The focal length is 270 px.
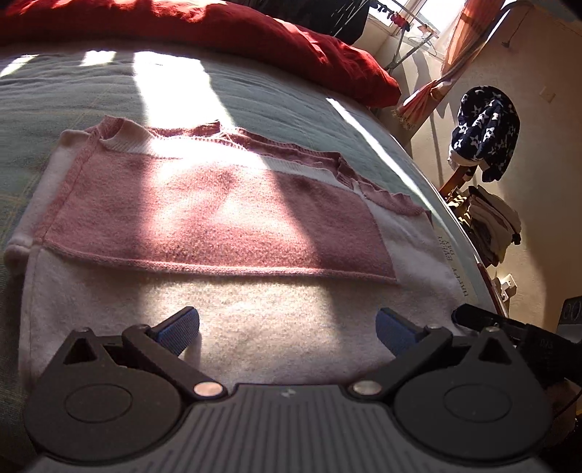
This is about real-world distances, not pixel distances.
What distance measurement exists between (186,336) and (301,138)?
1.132ft

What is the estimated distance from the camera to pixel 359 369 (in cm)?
18.4

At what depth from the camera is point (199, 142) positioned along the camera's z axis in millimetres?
251

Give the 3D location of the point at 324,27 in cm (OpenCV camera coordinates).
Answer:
(26.2, -157.0, 148.0)

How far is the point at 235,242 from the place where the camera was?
0.189 metres

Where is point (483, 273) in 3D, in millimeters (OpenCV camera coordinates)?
(424, 62, 477)

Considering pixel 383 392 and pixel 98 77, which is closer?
pixel 383 392

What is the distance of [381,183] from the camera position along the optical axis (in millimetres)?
444

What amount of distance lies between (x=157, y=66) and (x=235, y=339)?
510 mm

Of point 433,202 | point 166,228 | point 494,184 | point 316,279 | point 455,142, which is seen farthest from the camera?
point 494,184

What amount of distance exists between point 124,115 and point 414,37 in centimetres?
256.4

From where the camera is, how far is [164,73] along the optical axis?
0.375 meters

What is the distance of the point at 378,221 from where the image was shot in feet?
0.976

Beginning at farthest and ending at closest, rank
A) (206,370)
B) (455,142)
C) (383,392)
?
1. (455,142)
2. (206,370)
3. (383,392)

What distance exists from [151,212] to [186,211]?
2.6cm

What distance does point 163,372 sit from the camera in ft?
0.215

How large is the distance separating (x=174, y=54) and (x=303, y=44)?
39.6 cm

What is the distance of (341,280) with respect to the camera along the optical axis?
21.9 centimetres

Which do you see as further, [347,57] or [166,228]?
[347,57]

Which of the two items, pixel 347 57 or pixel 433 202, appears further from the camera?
pixel 347 57

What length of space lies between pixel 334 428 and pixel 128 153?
24.9 centimetres

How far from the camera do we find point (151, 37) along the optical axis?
1.521 ft

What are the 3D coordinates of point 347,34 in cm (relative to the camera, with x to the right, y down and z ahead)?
(37.7, -134.5, 130.9)
